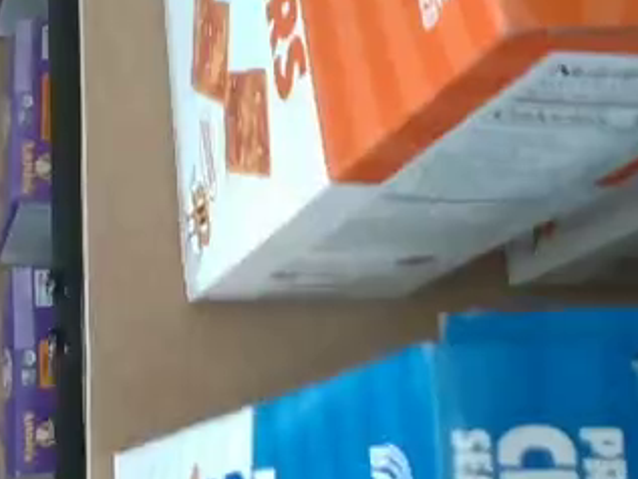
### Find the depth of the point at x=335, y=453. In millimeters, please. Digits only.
195

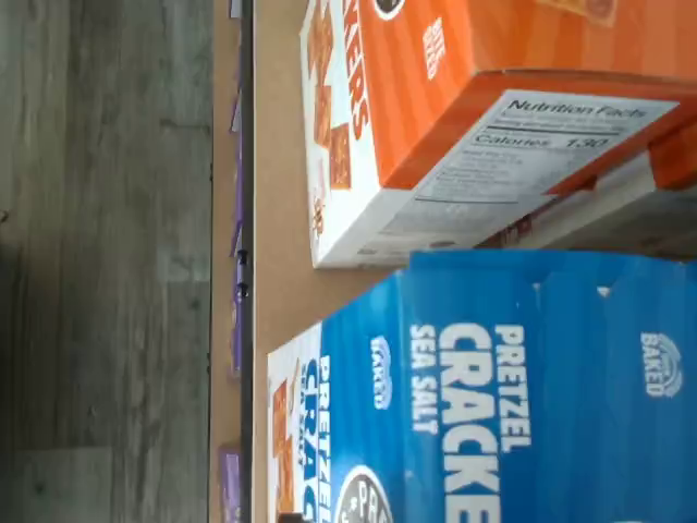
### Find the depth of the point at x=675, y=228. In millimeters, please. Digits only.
314

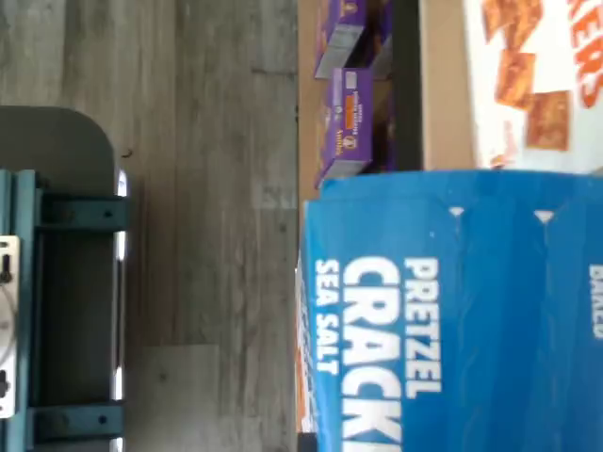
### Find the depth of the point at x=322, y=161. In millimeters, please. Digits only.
907

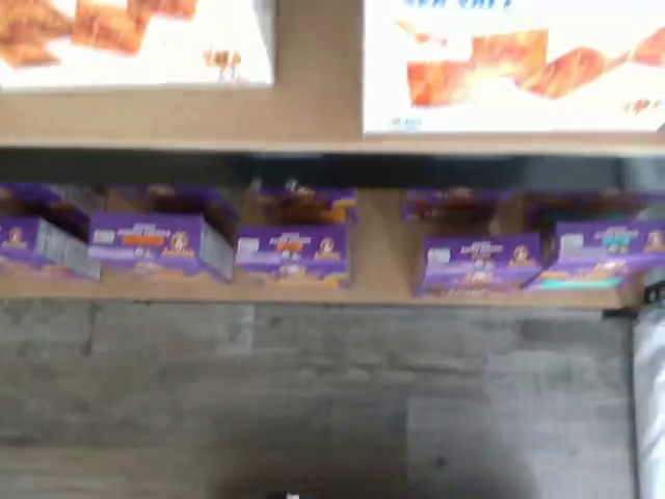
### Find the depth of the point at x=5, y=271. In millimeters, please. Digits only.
988

